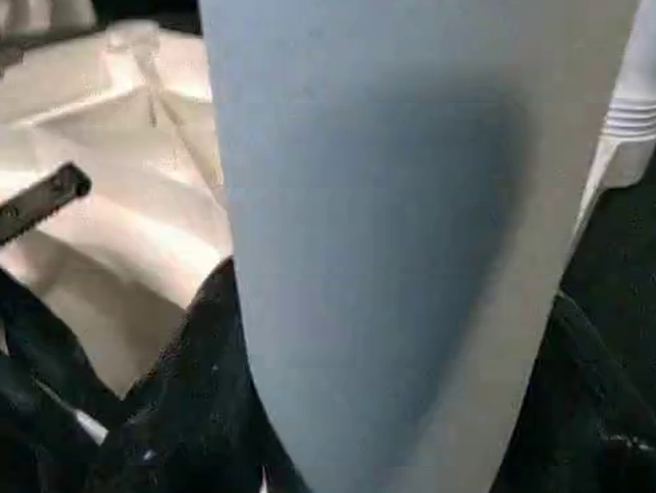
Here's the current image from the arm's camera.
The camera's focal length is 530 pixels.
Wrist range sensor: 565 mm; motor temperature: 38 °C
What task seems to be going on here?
Unclear, possibly handling a pale object
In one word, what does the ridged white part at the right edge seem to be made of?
Plastic
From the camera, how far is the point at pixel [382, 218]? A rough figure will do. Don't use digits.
five centimetres
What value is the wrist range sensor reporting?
565 mm
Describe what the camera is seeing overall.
A smooth, pale blue-grey object that narrows toward the bottom fills the middle of the view, with a soft shadow on it. Behind it are crumpled cream-coloured material on the left and dark, glossy material along the bottom. A ridged white part shows at the right edge.
